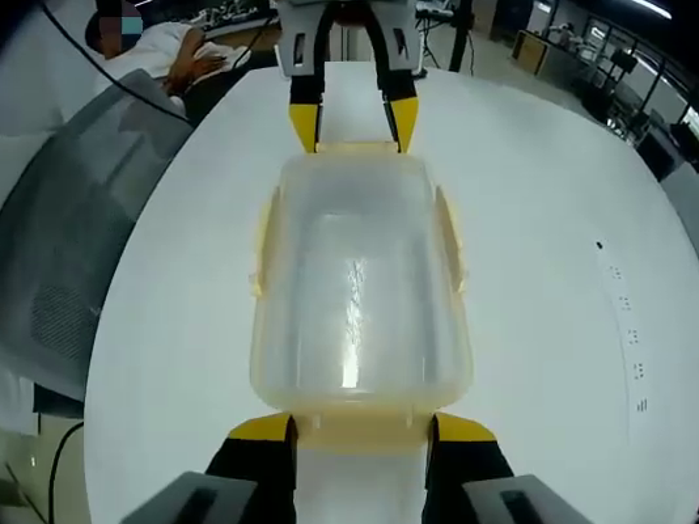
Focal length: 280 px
Question: From the camera's point of view, which is nearer: the point at column 202, row 197 or the yellow end latches near column 356, row 430? Answer in a sentence.
Answer: It's the yellow end latches near column 356, row 430.

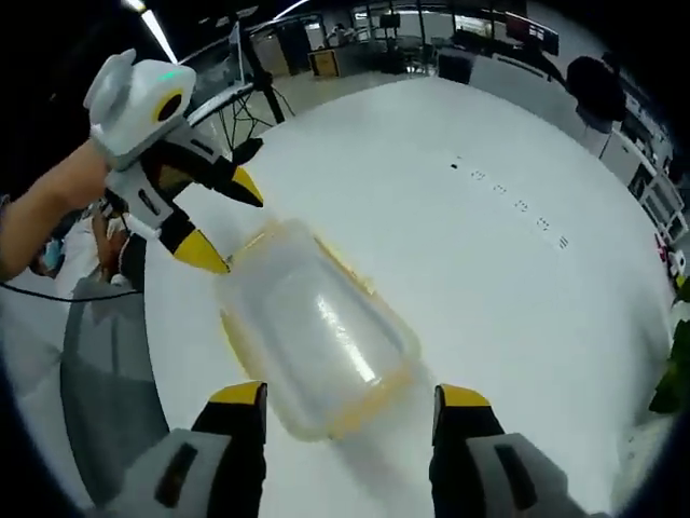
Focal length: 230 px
Question: From the camera's point of view, which is nearer: the point at column 453, row 186 or the point at column 288, row 191? Answer in a sentence.
Answer: It's the point at column 453, row 186.

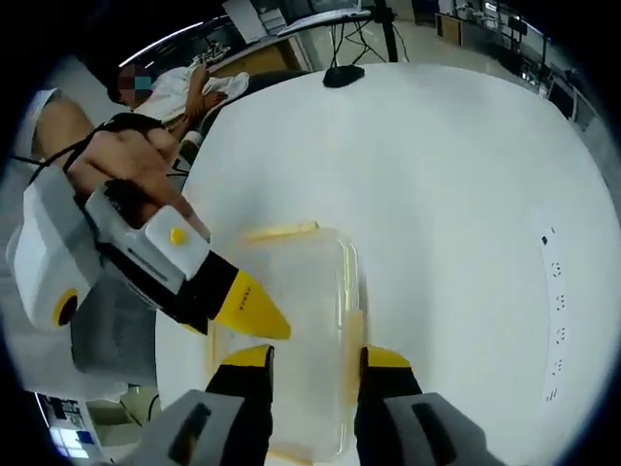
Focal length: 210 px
Question: From the camera's point of view, which is nearer: the container near column 301, row 291 or the point at column 399, row 299? Answer in a sentence.
Answer: It's the point at column 399, row 299.

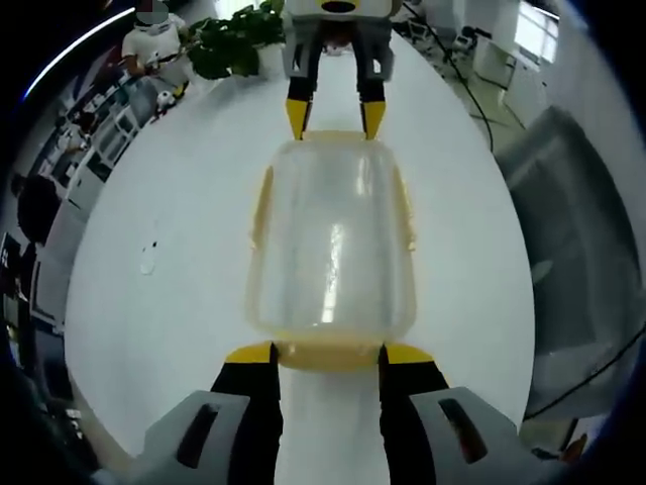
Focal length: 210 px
Question: From the camera's point of view, which is nearer: the round white worktop near column 182, row 253 or the yellow latch near column 328, row 355? Answer in a sentence.
Answer: It's the yellow latch.

